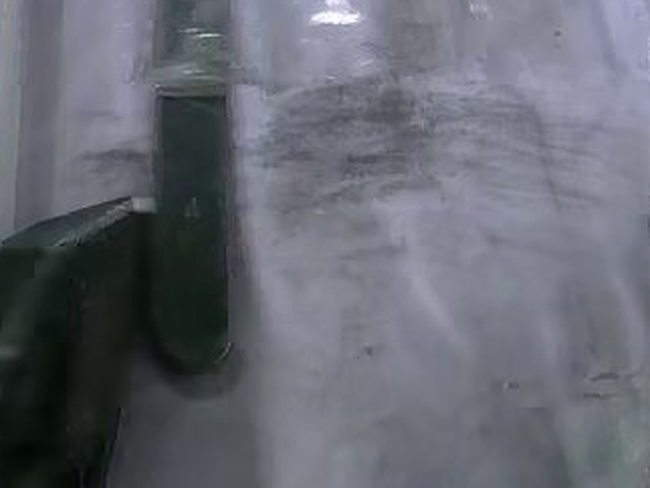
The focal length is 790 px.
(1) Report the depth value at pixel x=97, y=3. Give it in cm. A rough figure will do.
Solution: 11
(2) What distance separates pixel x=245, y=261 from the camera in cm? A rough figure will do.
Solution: 10
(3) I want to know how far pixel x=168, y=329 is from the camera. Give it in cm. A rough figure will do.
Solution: 10
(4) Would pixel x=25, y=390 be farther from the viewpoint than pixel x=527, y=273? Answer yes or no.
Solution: no
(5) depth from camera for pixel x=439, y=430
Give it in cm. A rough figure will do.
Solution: 9
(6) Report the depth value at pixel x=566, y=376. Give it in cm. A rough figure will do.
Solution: 10
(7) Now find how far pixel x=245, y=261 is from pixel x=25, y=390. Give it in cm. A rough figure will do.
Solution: 4
